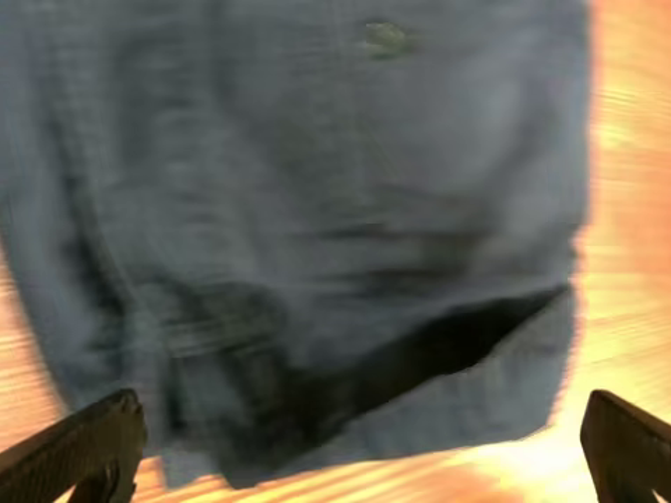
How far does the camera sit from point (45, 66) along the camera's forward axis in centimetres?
16.4

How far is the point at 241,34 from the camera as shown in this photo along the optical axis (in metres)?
0.188

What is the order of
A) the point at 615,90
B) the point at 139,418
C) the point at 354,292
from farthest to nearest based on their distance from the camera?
the point at 615,90
the point at 354,292
the point at 139,418

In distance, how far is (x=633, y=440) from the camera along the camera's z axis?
0.074m

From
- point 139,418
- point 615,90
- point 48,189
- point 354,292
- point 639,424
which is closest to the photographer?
point 639,424

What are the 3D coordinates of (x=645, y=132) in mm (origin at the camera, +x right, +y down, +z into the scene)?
(219, -85, 304)

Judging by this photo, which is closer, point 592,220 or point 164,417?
point 164,417

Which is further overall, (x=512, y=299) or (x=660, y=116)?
(x=660, y=116)

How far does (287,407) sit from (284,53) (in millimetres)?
155

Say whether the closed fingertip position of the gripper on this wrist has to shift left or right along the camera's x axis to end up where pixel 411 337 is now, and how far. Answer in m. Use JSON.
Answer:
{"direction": "right", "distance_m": 0.032}

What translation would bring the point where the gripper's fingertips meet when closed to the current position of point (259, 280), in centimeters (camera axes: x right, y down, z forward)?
(-3.9, -2.1, 10.7)

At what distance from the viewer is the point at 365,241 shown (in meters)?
0.219

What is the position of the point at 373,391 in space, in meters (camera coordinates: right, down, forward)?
(0.018, 0.066, 0.212)

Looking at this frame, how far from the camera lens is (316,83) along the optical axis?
0.201m

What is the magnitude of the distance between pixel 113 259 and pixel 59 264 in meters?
0.018

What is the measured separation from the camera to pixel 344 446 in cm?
20.8

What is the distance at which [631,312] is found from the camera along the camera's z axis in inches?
12.91

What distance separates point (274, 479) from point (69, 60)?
0.196m

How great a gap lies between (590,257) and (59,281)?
304mm

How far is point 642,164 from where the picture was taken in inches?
12.11

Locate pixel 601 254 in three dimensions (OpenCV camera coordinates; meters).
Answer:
(0.186, 0.002, 0.303)

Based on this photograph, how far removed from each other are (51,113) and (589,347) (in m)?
0.339

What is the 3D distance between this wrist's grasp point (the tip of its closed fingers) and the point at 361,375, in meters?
0.121

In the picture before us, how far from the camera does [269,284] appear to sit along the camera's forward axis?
20.3 centimetres

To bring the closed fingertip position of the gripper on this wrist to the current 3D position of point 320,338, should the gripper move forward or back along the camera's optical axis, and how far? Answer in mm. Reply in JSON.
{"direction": "forward", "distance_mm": 117}

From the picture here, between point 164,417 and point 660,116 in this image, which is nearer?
point 164,417

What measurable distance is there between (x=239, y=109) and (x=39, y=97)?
69 millimetres
